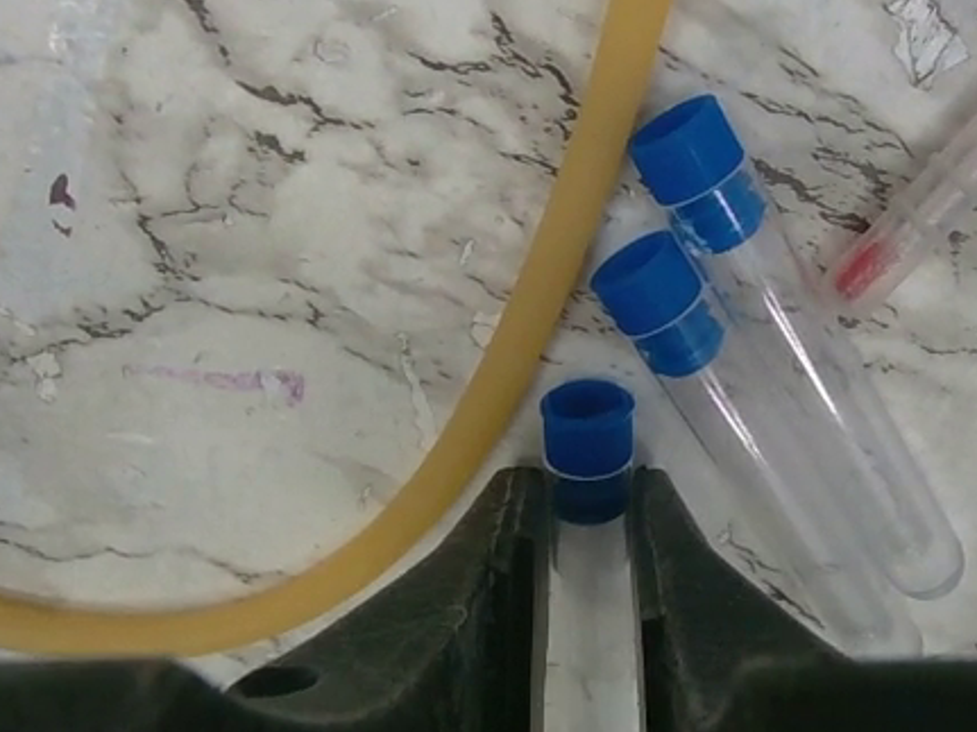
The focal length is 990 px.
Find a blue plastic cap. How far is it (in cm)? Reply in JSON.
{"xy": [687, 155], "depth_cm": 12.0}
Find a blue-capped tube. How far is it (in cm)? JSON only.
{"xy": [735, 402], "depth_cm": 14.5}
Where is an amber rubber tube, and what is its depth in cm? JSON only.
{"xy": [7, 619], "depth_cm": 16.3}
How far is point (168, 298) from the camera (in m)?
0.138
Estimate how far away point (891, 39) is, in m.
0.122
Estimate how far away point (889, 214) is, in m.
0.131
